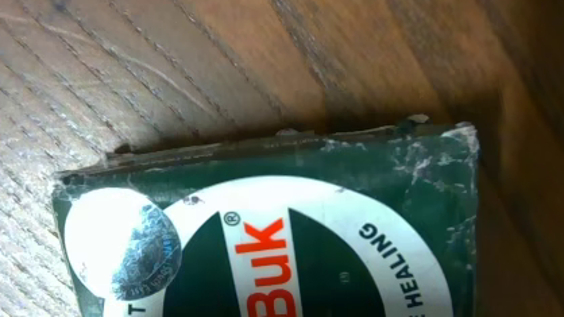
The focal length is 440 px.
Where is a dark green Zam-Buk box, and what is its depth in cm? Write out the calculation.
Pixel: (271, 254)
Edges: (78, 297), (474, 292)
Apparent size = sqrt((474 - 78)**2 + (297 - 292)**2) = 396 px
Actual size ~ 6.2 cm
Distance from the camera = focal length * actual size / apparent size = 440 * 6.2 / 396 = 6.9 cm
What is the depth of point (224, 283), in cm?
6.8
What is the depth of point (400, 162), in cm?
6.2
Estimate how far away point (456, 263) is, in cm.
6.6
